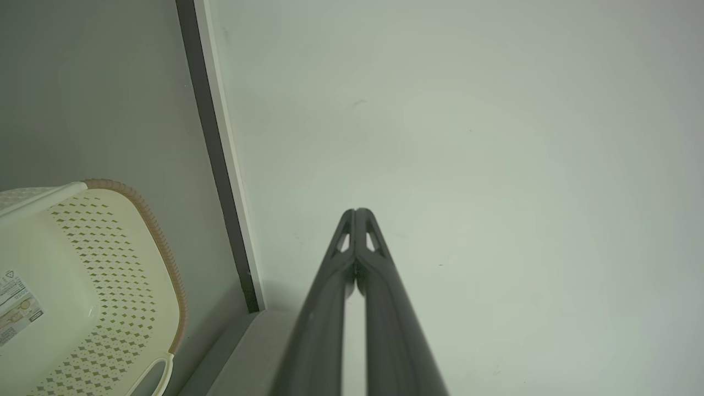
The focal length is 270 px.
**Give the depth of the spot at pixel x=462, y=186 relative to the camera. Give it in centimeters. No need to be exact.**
around 34 cm

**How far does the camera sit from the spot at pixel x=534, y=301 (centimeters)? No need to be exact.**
around 38 cm

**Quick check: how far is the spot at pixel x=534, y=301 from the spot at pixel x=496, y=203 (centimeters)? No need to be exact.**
around 16 cm

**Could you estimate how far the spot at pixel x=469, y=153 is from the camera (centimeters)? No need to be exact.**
around 33 cm

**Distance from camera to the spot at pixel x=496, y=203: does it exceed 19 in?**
no

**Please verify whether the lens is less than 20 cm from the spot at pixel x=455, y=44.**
no

